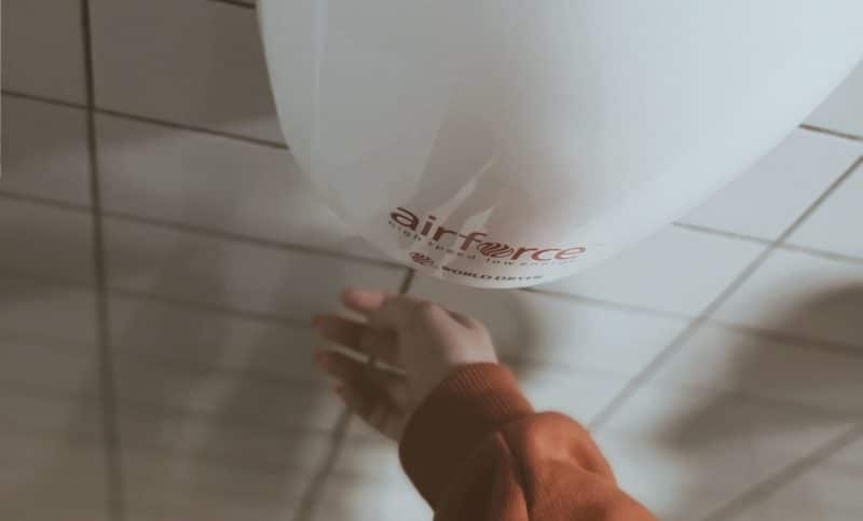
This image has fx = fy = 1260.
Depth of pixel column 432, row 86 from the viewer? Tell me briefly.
Around 491mm.
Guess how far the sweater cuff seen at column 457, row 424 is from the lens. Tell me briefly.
Estimated at 729mm.
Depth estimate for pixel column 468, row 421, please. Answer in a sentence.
That's 723mm.
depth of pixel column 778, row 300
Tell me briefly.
Around 797mm.
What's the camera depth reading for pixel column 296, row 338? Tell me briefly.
866mm or so.
